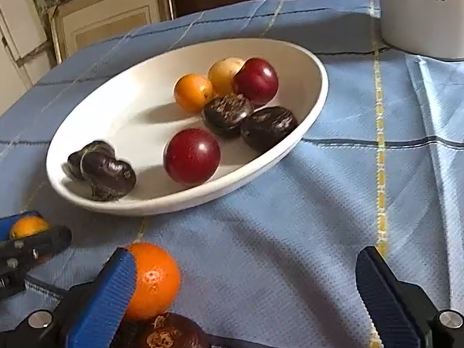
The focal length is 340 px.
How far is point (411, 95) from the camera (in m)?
0.270
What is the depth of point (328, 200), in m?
0.206
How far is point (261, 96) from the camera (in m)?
0.277
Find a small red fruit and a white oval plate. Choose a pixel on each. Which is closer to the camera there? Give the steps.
Small red fruit: pixel (255, 80), depth ≈ 27.2 cm
White oval plate: pixel (131, 112), depth ≈ 34.2 cm
Comparison: 27.2 < 34.2
Closer to the camera: small red fruit
